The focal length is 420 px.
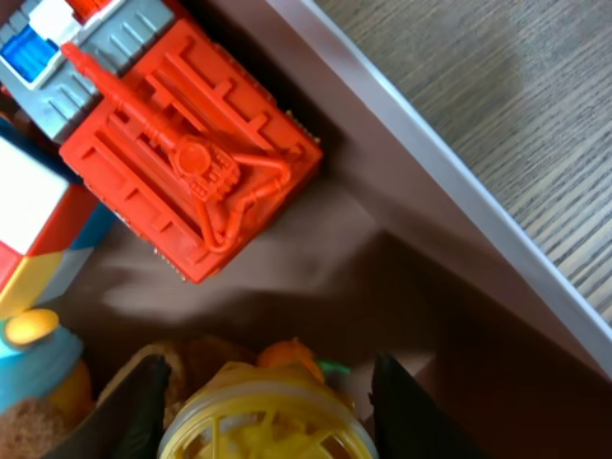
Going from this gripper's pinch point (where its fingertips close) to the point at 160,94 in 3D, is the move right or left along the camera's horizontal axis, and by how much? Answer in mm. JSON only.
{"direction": "left", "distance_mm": 24}

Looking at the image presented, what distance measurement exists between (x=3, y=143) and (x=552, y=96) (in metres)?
0.195

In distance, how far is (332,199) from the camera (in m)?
0.165

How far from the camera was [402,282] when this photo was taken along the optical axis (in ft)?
0.555

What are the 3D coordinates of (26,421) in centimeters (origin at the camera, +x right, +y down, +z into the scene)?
(-8.1, 5.5, 11.2)

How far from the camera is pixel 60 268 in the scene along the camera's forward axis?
13.4cm

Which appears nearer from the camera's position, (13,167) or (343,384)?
(13,167)

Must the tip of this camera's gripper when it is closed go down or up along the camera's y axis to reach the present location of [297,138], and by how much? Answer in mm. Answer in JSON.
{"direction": "up", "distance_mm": 54}

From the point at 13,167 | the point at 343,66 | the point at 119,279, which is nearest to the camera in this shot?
the point at 343,66

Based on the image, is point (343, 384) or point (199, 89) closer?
point (199, 89)

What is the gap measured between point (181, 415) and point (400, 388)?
0.041 m

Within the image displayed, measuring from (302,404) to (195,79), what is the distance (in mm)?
71

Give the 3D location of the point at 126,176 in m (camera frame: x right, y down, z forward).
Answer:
(-0.041, -0.012, 0.091)

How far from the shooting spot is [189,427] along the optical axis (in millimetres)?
71

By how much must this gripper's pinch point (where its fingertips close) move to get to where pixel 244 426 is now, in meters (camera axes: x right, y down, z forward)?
(-0.002, 0.001, -0.023)

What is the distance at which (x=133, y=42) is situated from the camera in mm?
90

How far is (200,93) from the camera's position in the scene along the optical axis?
3.61 inches

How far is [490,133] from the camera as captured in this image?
171 mm

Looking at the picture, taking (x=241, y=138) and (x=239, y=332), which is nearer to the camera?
(x=241, y=138)

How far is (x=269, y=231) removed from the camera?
16.4 cm

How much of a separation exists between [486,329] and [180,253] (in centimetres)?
11.1

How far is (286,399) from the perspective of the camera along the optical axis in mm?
73

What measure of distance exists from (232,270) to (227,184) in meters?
0.081

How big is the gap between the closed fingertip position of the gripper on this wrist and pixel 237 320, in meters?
0.073

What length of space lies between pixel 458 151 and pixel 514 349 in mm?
79

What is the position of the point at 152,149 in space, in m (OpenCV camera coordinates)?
(-0.035, -0.018, 0.091)

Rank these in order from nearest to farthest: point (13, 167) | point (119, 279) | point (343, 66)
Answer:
point (343, 66) < point (13, 167) < point (119, 279)
